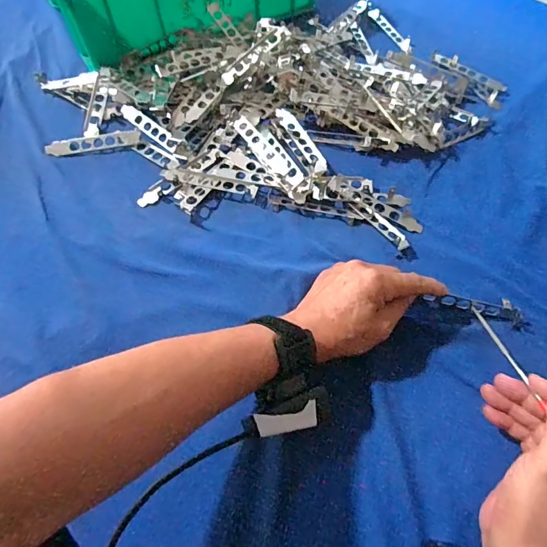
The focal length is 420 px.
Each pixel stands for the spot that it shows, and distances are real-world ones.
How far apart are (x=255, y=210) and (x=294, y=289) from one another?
116mm

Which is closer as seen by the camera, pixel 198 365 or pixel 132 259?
pixel 198 365

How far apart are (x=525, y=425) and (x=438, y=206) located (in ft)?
0.83

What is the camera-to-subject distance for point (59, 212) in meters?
0.50

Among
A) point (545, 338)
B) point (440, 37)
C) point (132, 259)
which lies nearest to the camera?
point (545, 338)

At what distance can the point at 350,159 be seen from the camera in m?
0.52

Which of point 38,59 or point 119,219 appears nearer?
point 119,219

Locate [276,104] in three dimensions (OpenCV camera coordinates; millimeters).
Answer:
(5, -236, 562)

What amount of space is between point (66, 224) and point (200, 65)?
278 millimetres

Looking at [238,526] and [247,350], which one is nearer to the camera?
[247,350]

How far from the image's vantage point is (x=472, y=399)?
1.237ft

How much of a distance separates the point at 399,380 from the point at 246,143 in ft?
1.11

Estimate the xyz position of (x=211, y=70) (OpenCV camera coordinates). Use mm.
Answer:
(-86, -285, 564)

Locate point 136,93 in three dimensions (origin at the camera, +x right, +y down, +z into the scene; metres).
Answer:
(-0.187, -0.249, 0.563)

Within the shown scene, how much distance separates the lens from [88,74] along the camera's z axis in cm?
61.6

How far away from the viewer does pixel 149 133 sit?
54.8 centimetres

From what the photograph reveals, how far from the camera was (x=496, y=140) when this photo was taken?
1.773 ft

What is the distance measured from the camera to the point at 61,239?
47.8cm

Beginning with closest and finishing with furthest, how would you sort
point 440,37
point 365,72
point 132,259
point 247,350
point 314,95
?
point 247,350 → point 132,259 → point 314,95 → point 365,72 → point 440,37

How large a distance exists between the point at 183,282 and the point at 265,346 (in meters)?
0.17

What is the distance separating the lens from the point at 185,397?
10.62 inches

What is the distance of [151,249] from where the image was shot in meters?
0.47

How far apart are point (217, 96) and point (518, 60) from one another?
1.588ft
